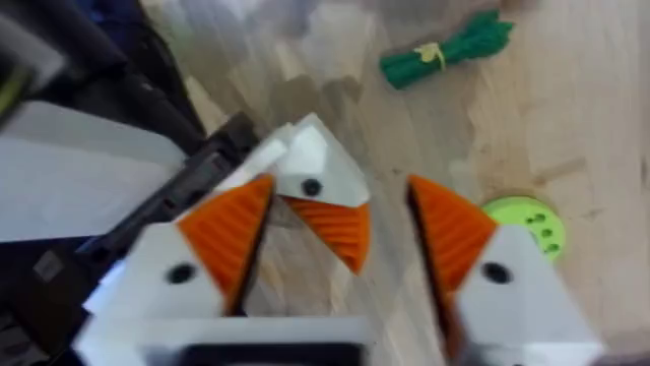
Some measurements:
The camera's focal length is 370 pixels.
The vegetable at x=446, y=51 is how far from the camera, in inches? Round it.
The depth is 12 inches.

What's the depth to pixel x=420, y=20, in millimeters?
Estimated at 307 millimeters.

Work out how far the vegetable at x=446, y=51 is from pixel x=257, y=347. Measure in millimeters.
Roughly 272 millimeters.

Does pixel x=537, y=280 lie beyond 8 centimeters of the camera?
Yes

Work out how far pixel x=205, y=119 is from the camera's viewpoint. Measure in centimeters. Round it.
Its depth is about 37 centimeters.

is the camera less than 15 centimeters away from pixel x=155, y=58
No

